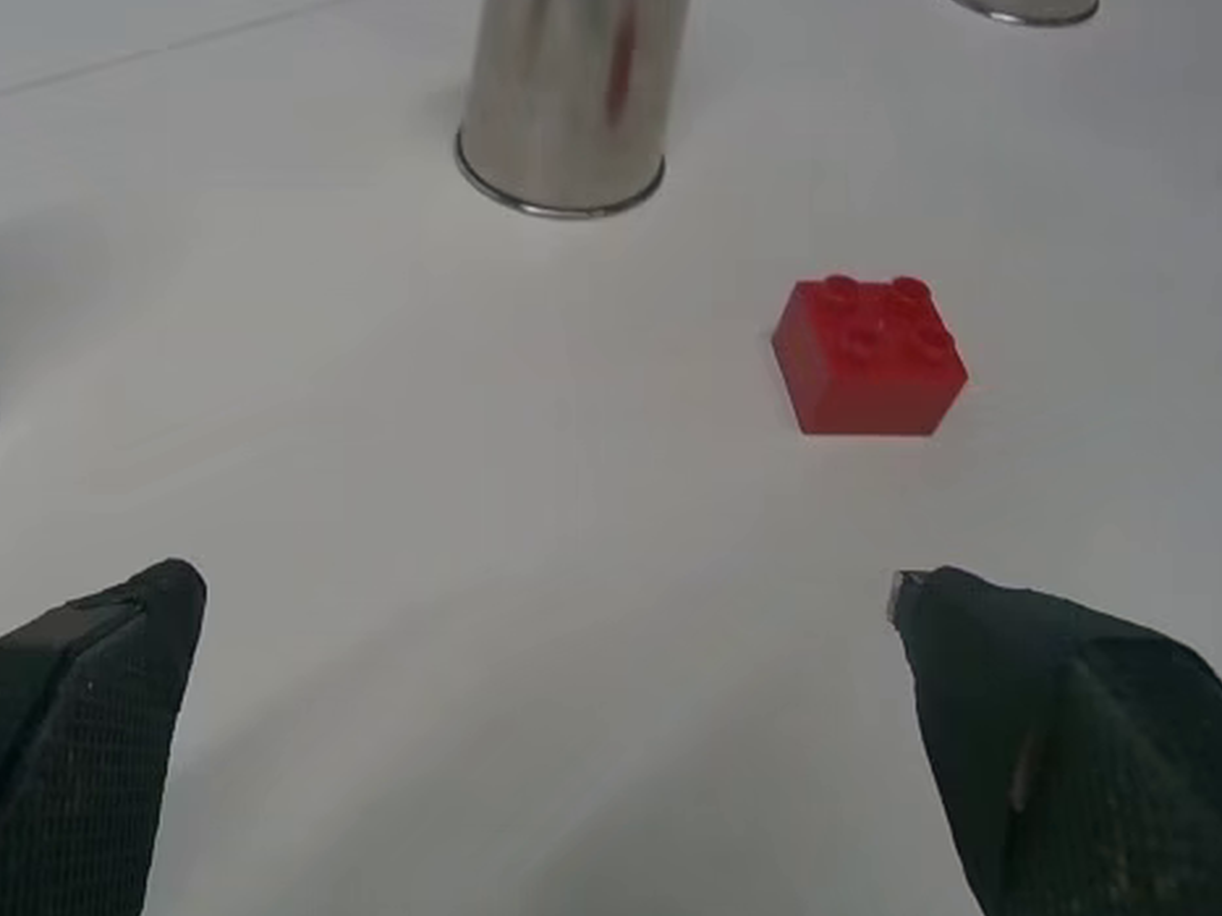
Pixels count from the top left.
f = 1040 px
How wide is the block, so I know how far to open the claw? A rough figure will do.

Around 4 centimeters

